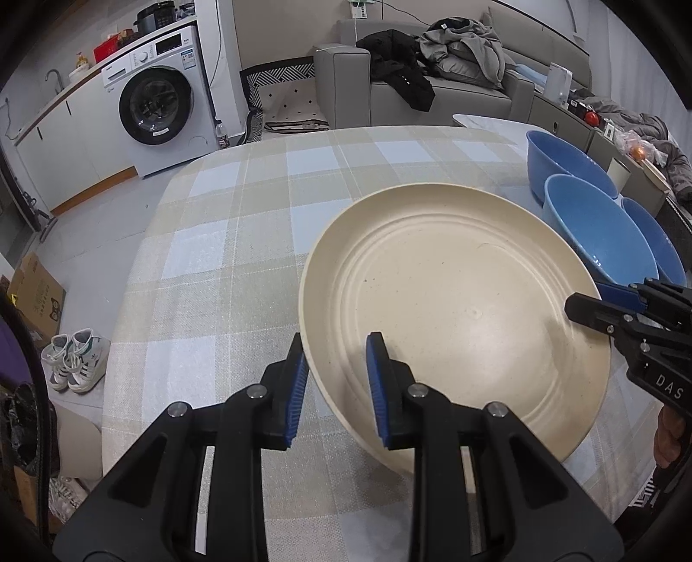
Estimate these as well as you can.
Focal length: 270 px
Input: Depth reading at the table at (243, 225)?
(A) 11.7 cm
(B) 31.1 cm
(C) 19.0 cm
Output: B
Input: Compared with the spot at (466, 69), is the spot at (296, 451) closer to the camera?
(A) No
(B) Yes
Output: B
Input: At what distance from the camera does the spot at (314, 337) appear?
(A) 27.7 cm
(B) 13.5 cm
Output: B
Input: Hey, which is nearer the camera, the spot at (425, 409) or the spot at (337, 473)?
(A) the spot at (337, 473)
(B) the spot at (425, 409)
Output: B
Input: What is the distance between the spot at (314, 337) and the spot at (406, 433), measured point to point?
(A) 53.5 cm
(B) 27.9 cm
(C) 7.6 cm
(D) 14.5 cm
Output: C
